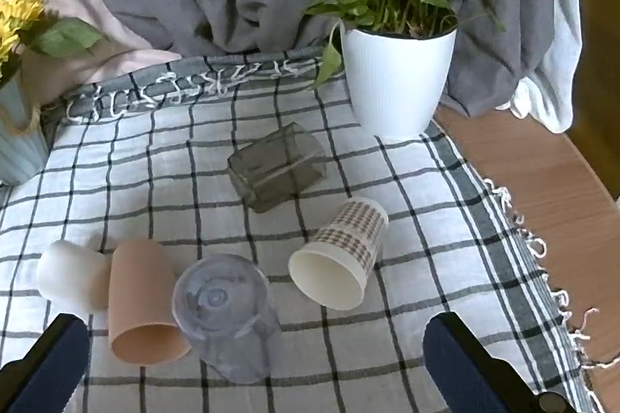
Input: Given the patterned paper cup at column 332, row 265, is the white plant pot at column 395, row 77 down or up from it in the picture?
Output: up
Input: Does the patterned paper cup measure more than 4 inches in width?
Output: no
